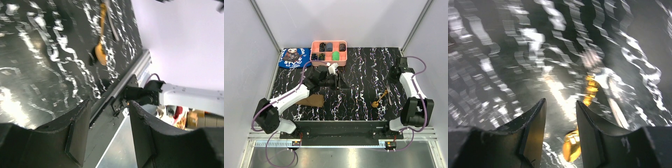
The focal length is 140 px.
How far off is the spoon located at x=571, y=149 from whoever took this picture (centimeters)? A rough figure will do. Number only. 29
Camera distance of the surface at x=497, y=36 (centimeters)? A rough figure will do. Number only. 26
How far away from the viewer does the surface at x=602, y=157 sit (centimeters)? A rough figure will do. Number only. 6
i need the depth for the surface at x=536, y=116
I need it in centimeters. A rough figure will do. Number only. 10
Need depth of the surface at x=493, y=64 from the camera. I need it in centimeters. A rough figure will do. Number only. 29
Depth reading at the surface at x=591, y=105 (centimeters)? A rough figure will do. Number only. 27
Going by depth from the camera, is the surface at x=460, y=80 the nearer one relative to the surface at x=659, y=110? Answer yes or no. No.
